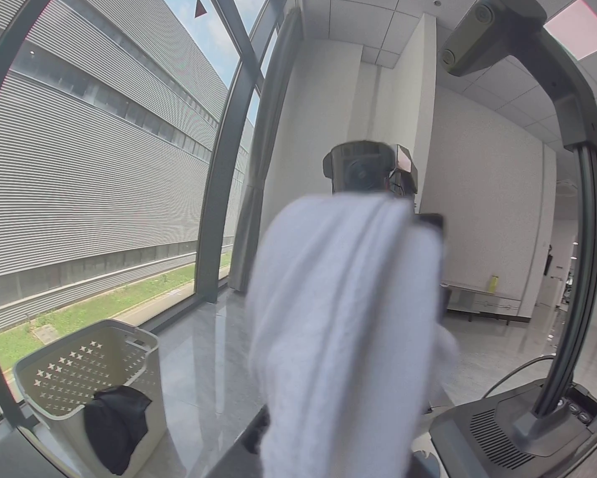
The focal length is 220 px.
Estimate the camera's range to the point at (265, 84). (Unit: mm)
Roughly 1576 mm.
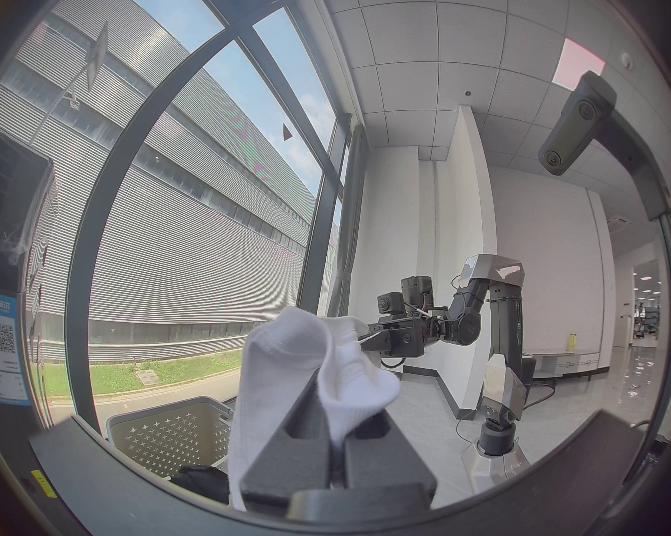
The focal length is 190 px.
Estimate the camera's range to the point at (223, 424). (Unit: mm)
Roughly 446 mm.
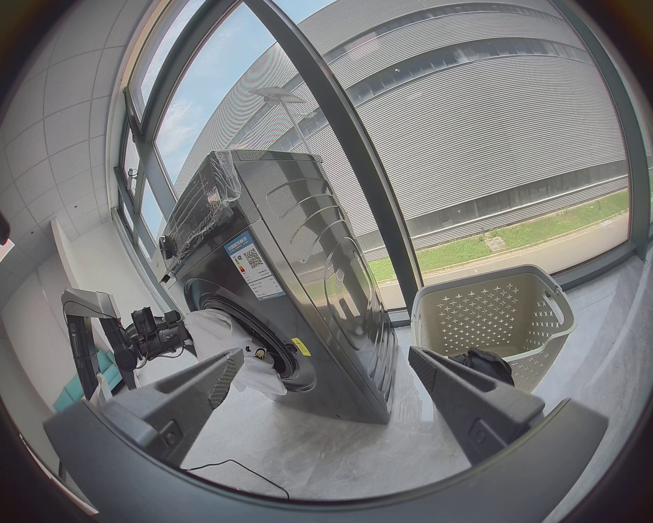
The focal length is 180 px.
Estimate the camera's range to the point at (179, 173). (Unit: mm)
Roughly 1056 mm.
